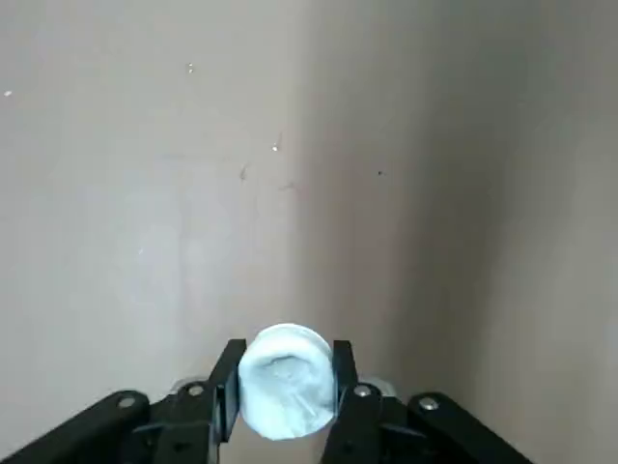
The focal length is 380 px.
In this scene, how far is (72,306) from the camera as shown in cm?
36.1

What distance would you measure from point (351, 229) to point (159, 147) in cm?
18.8

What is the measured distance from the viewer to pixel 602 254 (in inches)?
14.02

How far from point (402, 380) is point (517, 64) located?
0.314 meters

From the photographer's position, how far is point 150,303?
36.1 centimetres

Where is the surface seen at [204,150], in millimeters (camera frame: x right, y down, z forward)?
(-95, -78, 334)

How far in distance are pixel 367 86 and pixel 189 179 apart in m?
0.178

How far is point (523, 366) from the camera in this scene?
1.245 feet

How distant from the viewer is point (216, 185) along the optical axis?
340mm

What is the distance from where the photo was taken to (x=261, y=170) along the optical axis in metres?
0.338

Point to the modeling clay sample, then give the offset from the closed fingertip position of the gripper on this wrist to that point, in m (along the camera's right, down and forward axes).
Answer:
[285, 381], offset (-0.001, 0.002, -0.018)

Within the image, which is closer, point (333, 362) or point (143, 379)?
point (333, 362)

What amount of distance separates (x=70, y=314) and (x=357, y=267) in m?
0.282

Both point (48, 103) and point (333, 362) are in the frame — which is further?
point (48, 103)

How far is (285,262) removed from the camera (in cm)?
35.5

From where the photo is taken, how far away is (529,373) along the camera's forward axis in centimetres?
38.1

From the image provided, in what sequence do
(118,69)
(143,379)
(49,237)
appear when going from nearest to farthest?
(118,69) < (49,237) < (143,379)

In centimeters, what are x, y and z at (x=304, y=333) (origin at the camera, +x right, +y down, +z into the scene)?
(-0.2, 3.7, 14.4)
